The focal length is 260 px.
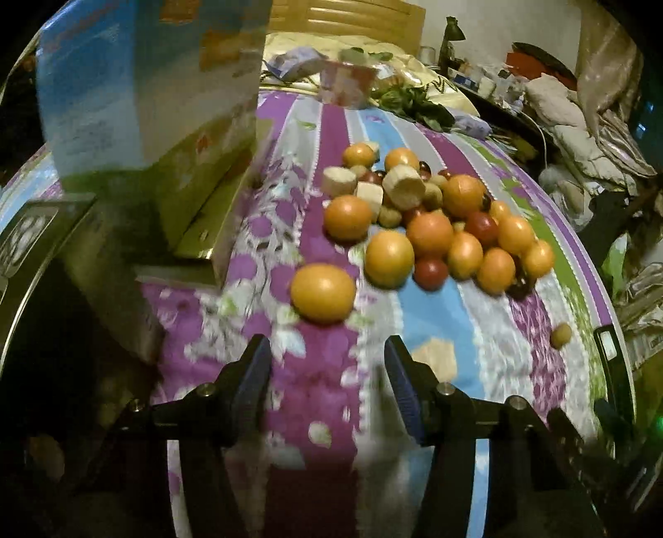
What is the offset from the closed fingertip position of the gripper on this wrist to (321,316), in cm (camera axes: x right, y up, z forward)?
(-0.5, 1.1, 1.6)

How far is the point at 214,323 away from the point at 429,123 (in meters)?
0.567

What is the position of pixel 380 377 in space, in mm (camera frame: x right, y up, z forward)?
(29, -59, 140)

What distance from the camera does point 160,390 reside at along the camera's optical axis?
0.111m

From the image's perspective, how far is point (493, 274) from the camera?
18.4cm

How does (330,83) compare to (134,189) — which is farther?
(330,83)

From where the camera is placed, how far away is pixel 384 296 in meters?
0.177

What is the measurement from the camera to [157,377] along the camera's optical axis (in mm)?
113

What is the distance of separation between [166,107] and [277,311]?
12.7 centimetres

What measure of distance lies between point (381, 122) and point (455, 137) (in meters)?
0.182

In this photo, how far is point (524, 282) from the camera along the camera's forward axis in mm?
192

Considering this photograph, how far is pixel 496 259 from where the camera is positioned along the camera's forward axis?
184mm

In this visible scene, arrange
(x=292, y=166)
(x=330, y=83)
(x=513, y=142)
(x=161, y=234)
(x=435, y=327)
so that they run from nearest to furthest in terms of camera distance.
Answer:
(x=161, y=234) → (x=435, y=327) → (x=292, y=166) → (x=330, y=83) → (x=513, y=142)

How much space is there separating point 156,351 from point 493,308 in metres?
0.249

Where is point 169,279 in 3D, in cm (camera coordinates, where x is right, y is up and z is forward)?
(-10.3, -0.2, 13.9)

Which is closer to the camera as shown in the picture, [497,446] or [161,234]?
[497,446]

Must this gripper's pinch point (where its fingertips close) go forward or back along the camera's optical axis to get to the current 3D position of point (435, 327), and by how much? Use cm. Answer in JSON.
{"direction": "forward", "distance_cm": 3.6}

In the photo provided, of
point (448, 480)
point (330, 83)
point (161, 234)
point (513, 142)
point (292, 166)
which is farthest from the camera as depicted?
point (513, 142)

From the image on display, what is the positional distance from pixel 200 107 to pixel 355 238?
145 mm

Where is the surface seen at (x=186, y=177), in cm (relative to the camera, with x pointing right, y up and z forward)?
(-7.9, 5.4, 11.5)

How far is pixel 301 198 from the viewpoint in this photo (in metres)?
0.215

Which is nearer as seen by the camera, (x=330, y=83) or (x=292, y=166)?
(x=292, y=166)

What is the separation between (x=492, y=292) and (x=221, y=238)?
0.219 metres

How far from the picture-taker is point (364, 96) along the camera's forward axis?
0.435 metres

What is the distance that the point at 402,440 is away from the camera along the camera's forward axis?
11.7cm

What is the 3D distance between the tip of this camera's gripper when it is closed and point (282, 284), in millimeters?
53

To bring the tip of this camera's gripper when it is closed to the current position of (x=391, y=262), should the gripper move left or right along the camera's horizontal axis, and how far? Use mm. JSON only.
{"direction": "right", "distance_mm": 41}
